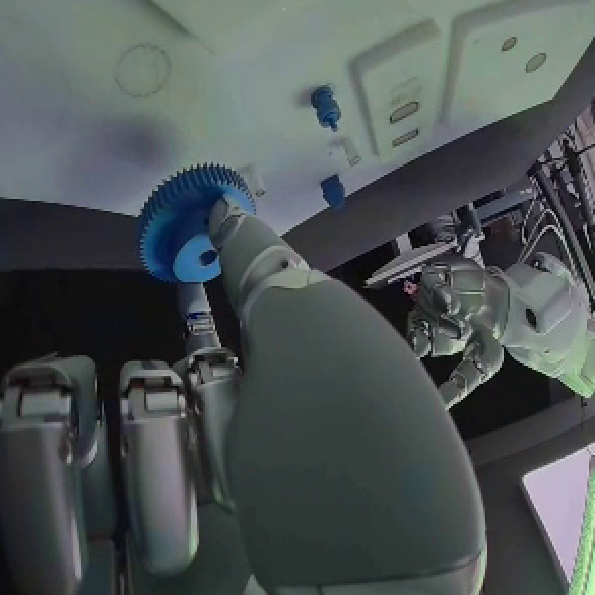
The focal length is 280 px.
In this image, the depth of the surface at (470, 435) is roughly 241.1 centimeters.
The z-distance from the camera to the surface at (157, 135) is 12.1 centimeters.
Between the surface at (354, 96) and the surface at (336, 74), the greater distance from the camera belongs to the surface at (354, 96).
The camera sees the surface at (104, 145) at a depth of 10.7 centimeters.
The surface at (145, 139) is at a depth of 11.9 centimeters.
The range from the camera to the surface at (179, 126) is 12.5 centimeters.
